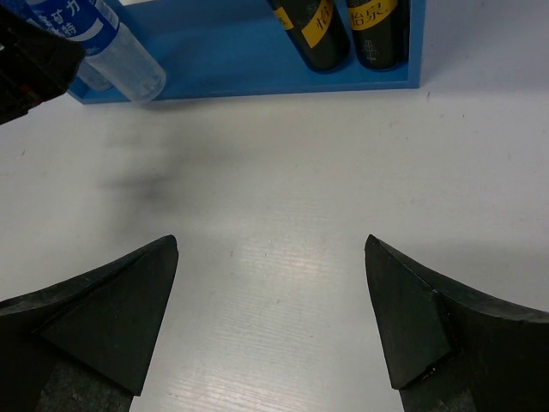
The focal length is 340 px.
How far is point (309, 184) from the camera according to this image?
0.365 metres

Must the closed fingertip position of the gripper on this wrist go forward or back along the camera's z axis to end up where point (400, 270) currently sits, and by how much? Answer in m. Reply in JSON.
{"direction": "back", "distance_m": 0.046}

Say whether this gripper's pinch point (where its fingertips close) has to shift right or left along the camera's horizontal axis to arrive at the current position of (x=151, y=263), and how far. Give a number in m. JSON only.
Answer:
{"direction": "left", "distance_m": 0.042}

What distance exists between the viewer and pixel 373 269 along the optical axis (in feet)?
0.441

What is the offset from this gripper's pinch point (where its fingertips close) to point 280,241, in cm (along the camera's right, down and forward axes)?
(0.5, 2.0, 20.3)

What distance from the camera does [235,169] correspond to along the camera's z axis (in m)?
0.402

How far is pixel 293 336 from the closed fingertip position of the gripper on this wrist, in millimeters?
197

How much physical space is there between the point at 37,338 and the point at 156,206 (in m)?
0.369

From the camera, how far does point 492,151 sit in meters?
0.317

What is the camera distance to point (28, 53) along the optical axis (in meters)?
0.285

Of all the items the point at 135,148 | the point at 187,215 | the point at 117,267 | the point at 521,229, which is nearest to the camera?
the point at 117,267

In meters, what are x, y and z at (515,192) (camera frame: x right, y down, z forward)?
(0.210, -0.010, 0.298)

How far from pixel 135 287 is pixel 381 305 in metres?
0.086

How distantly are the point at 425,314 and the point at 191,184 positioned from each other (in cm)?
36.5

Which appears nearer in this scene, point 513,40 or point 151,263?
point 151,263

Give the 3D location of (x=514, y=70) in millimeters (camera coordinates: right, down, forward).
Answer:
(236, -135, 337)

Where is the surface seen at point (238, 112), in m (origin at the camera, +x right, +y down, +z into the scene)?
(-0.054, -0.117, 0.430)

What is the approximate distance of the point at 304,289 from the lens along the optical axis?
0.328m

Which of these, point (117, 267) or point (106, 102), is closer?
point (117, 267)

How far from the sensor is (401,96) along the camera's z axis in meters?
0.366

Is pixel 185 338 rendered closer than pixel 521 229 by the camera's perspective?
No

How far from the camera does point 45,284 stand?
0.432 metres

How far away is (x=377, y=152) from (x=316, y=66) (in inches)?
4.72

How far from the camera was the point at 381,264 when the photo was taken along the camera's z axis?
0.123 m

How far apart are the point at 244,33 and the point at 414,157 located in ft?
0.955

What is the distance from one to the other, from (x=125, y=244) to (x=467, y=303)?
413mm

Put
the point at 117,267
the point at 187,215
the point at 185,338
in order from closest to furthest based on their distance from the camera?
the point at 117,267
the point at 185,338
the point at 187,215
